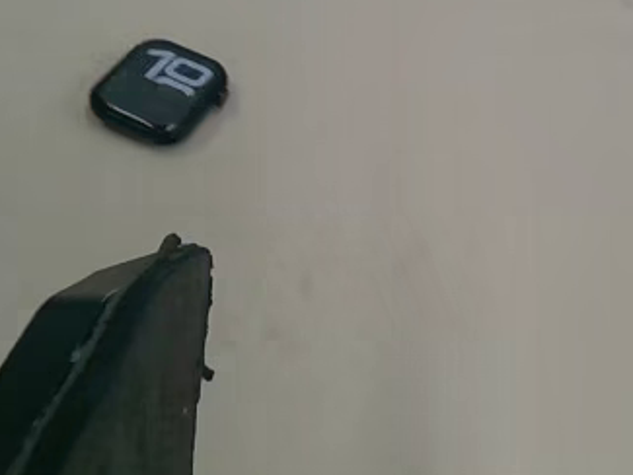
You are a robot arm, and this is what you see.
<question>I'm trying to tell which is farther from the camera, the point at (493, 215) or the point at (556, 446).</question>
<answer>the point at (493, 215)</answer>
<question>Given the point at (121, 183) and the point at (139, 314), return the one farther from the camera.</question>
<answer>the point at (121, 183)</answer>
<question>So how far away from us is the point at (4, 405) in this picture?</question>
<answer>6.4 cm</answer>
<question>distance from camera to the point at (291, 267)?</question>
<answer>22.9 cm</answer>
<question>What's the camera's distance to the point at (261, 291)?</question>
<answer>22.4 cm</answer>
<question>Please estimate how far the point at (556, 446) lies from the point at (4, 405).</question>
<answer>17.3 cm</answer>
